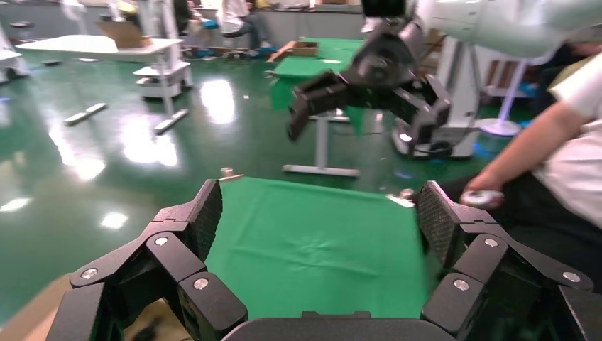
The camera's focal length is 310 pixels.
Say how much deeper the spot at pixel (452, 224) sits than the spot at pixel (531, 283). ~28 mm
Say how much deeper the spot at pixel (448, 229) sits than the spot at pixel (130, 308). ~26 mm
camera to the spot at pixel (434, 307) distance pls ~76 mm
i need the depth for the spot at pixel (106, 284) ~89 mm
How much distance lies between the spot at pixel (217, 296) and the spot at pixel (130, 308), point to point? ~40 mm
